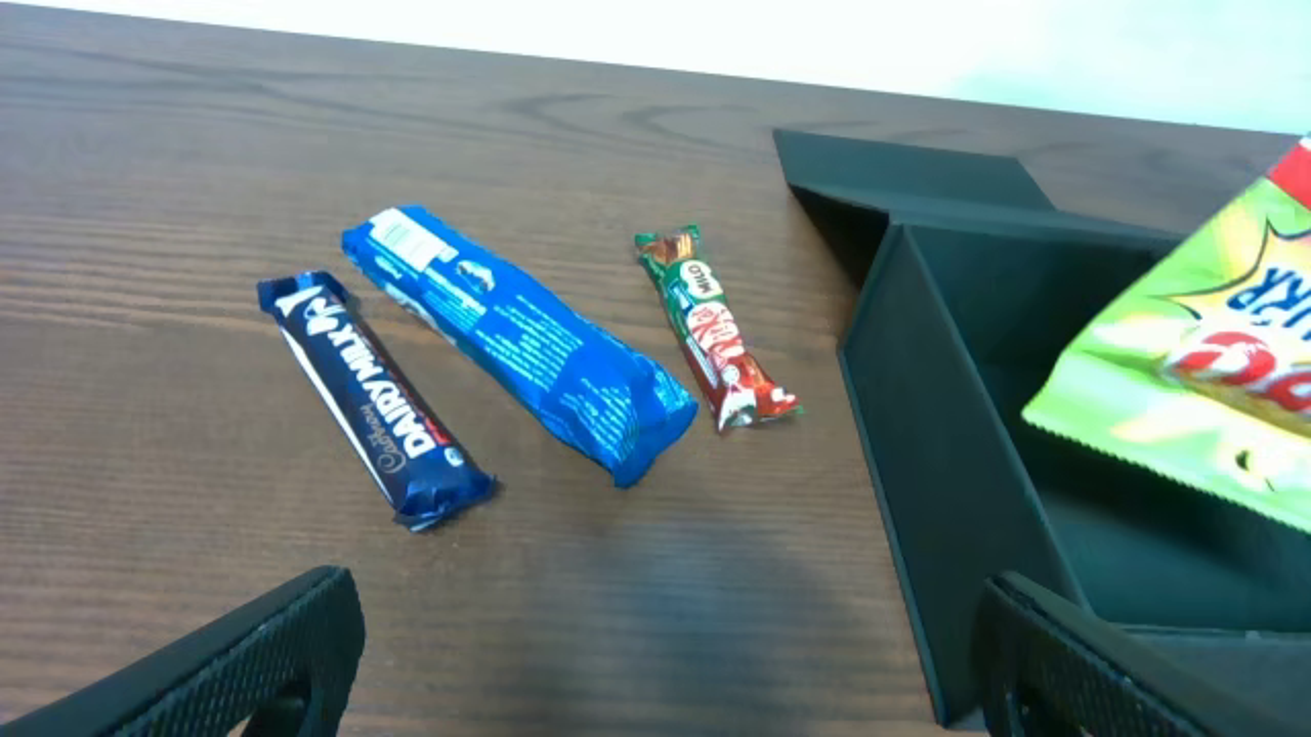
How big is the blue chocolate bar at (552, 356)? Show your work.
Actual span ≈ 16.6 cm
Edge pixels: (379, 215), (665, 448)
Span in the image = √((665 − 379)² + (448 − 215)²) = 369 px
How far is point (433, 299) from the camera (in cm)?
28.4
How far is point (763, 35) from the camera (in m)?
0.560
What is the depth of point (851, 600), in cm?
24.6
